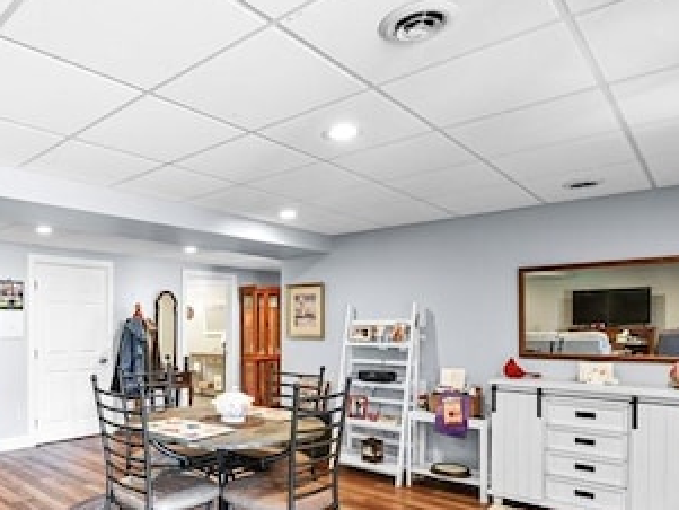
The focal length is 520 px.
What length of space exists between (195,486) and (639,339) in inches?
132

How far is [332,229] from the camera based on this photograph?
530cm

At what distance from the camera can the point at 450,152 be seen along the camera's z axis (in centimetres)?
325

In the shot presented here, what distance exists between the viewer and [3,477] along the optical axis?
12.5ft

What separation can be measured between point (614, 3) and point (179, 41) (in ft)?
4.33

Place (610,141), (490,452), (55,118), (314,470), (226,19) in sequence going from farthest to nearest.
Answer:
1. (490,452)
2. (610,141)
3. (314,470)
4. (55,118)
5. (226,19)

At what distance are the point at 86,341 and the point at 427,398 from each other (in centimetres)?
382

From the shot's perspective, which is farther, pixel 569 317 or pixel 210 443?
pixel 569 317

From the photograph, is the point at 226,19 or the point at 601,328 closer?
the point at 226,19

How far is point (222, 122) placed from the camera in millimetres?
2487

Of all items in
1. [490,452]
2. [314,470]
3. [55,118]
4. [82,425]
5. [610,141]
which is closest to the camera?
[55,118]

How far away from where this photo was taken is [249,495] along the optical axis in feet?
8.59

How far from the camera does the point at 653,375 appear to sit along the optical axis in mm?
4349

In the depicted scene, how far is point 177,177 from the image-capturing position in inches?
127

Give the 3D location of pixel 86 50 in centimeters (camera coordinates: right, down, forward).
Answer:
(-89, -71, 174)

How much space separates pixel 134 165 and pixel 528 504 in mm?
3734

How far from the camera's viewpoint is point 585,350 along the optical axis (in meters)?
4.57

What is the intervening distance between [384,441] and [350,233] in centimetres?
207

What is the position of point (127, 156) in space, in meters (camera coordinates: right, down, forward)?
(-1.21, -0.55, 2.80)

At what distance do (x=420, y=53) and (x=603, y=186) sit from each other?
2.62m

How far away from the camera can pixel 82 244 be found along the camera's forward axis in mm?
5263

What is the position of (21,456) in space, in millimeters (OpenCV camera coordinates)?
(-3235, 2052, 4474)

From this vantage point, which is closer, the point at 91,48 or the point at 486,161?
the point at 91,48
